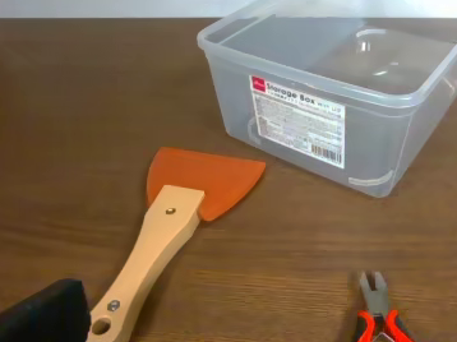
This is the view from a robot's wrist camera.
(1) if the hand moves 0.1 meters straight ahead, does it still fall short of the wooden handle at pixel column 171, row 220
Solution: Yes
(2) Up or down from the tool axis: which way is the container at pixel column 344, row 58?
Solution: Down
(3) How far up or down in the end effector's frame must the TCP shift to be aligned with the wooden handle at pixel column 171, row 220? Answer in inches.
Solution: 3.9 inches down
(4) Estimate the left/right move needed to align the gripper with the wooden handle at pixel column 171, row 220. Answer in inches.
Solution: 3.2 inches to the left
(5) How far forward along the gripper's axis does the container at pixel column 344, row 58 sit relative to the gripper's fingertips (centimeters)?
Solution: 42.4 centimeters
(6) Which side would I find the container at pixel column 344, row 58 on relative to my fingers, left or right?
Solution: Right
